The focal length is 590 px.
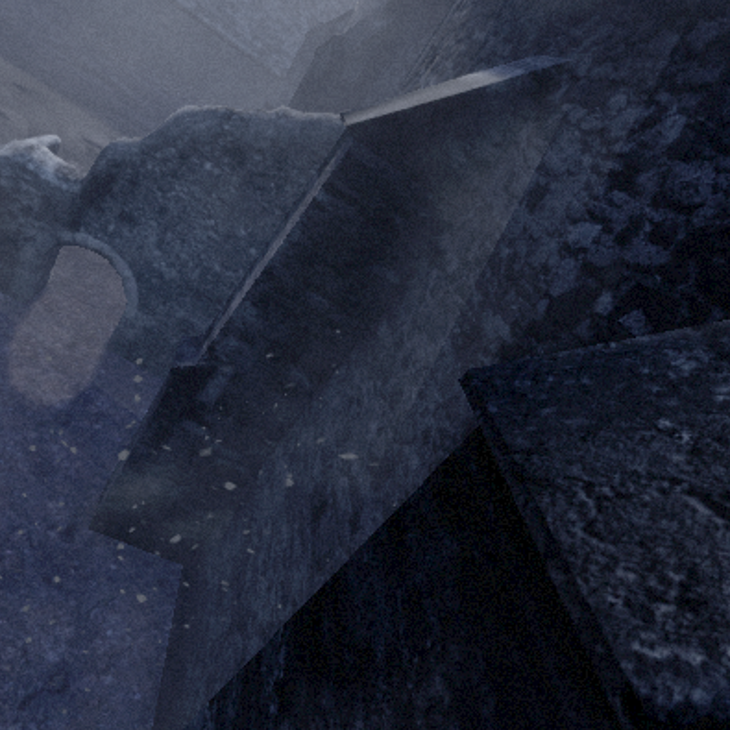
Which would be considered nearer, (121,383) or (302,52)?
(121,383)

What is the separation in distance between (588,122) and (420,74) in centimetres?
482

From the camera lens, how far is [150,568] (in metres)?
6.11

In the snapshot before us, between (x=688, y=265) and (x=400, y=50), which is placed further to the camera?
(x=400, y=50)

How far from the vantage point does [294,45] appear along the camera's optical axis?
29318 mm

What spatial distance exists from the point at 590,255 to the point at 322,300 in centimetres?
245

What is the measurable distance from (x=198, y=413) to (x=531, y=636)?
4.96m

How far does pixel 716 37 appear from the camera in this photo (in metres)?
3.11

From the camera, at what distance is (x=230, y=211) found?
7.95m

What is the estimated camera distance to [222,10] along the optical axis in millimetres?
27674

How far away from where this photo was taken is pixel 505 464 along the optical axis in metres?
0.92

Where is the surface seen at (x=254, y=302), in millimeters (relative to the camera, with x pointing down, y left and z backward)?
(-514, 955, -4964)

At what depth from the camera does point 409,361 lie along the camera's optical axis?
4.15m

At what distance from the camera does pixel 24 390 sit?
699 cm

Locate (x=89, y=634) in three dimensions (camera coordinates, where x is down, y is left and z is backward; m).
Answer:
(2.51, 2.57, -5.11)

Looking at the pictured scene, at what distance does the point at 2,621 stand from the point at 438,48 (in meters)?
7.92

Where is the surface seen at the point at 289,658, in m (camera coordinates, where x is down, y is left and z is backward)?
(0.70, 0.18, -1.35)

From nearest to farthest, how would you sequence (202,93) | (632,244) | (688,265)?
(688,265) → (632,244) → (202,93)

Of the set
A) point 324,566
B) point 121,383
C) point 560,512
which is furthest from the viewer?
point 121,383

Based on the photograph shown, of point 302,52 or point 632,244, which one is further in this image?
point 302,52

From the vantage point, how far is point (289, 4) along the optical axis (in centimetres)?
2968

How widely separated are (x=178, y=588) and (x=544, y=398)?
6.10 metres

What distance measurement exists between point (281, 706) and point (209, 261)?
757 cm
